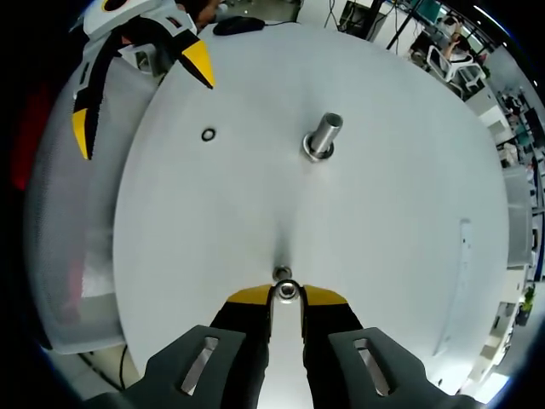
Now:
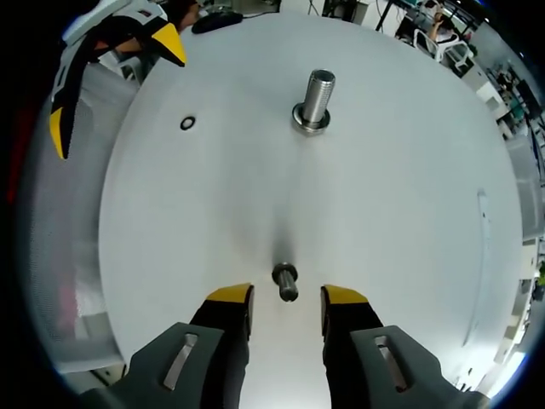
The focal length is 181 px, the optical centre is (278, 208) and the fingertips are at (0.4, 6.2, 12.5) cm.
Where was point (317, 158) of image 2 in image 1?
[319, 182]
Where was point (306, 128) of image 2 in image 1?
[312, 157]
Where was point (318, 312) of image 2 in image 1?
[298, 312]
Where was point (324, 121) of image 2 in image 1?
[328, 152]
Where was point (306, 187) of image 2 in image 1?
[307, 207]
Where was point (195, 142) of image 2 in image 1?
[213, 155]
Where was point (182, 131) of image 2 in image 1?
[203, 142]
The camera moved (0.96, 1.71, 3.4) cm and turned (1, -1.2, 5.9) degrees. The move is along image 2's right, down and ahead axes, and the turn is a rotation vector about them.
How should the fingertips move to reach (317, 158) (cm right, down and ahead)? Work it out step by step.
Same point in image 1: (319, 182)
Lens distortion: too large to triangulate
Depth by eye: about 15.9 cm
Right of the camera: about 3.5 cm
Down from the camera: about -4.6 cm
Offset = (right, down, depth) - fingertips = (3.5, -4.6, 15.9) - (0.4, 6.2, 12.5) = (3.1, -10.8, 3.4) cm
Between the fingers? no
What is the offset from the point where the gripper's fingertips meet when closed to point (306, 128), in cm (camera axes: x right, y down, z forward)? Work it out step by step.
Same point in image 1: (312, 157)
Lens distortion: too large to triangulate
Depth by eye: about 14.9 cm
Right of the camera: about 2.4 cm
Down from the camera: about -7.1 cm
Offset = (right, down, depth) - fingertips = (2.4, -7.1, 14.9) - (0.4, 6.2, 12.5) = (2.0, -13.3, 2.4) cm
Between the fingers? no
